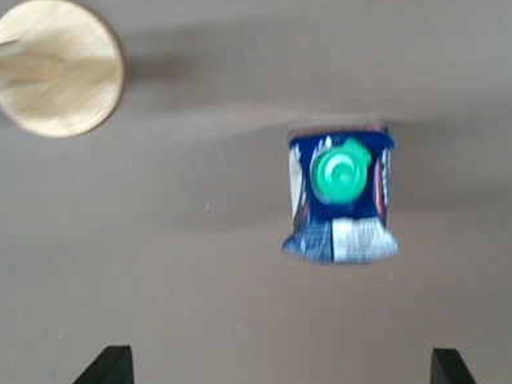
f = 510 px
What left-right and up-down translation of the end effector aligns it with the green cap, leaving depth alone?
a. 25mm right / 63mm down
b. 25mm left / 63mm down
c. 25mm right / 63mm up
d. 25mm left / 63mm up

c

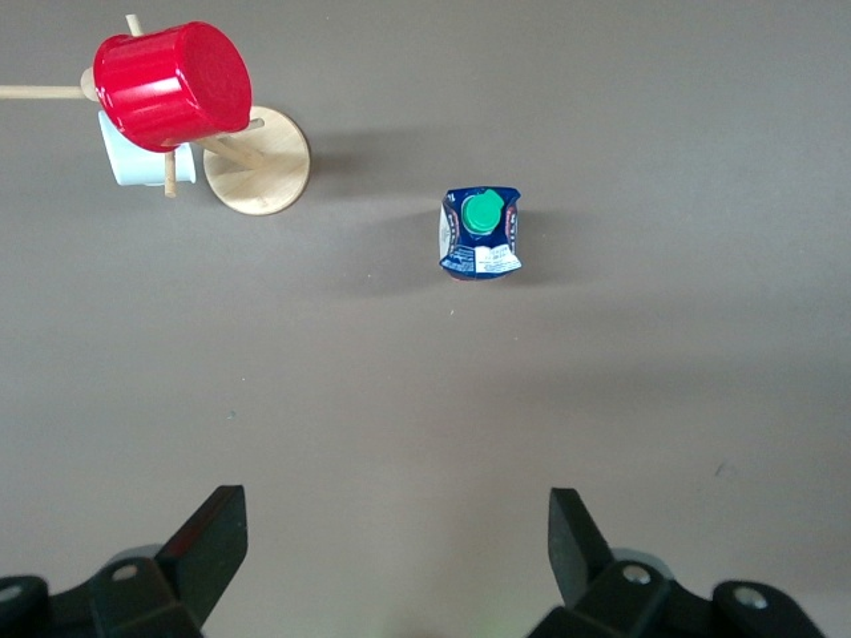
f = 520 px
What left-right and up-down translation of the end effector aligns it with the green cap, leaving depth alone?
a. 51mm right / 132mm down
b. 51mm left / 132mm down
c. 51mm right / 132mm up
d. 51mm left / 132mm up

c

